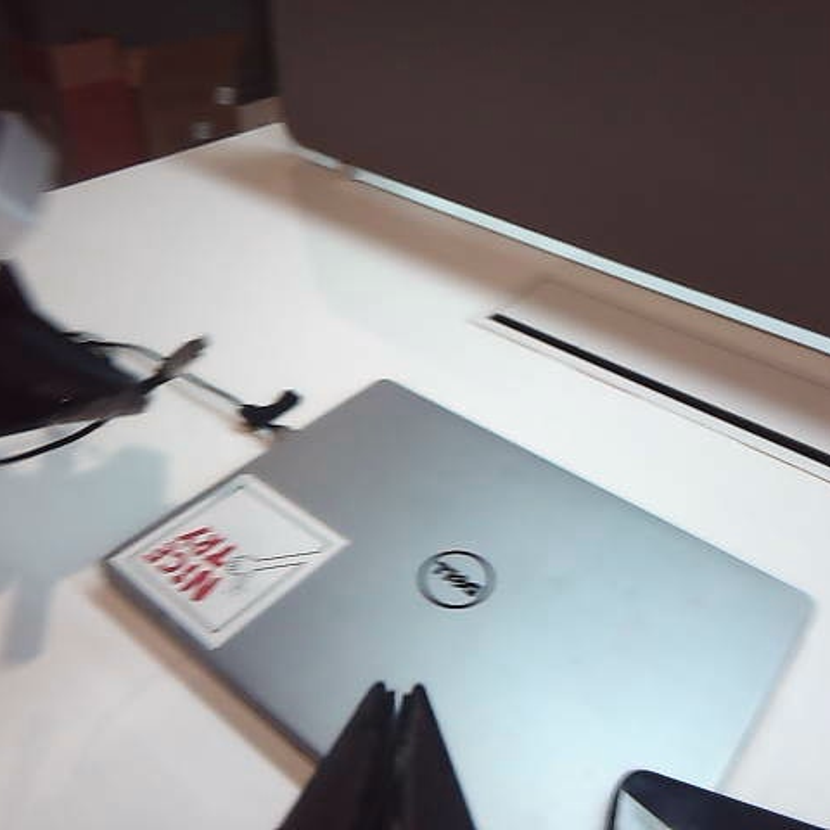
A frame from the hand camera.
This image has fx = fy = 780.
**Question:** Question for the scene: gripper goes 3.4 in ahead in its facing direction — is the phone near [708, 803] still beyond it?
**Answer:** Yes.

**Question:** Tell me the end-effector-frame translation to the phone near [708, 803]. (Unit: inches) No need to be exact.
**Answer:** Right by 4 in, down by 9 in, forward by 5 in.

